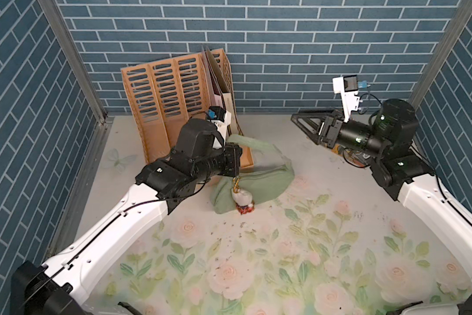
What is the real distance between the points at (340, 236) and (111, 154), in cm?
79.6
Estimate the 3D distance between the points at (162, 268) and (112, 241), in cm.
45.9
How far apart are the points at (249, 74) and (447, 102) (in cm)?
65.9
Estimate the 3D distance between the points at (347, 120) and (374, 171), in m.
0.112
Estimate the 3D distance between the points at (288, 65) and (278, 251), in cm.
60.5
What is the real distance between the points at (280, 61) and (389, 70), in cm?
38.7
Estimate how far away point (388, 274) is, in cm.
85.9
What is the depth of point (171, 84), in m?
1.077
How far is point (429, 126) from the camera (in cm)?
114.9
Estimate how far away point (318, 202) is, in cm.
99.5
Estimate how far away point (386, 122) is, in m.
0.573
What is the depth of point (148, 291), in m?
0.830
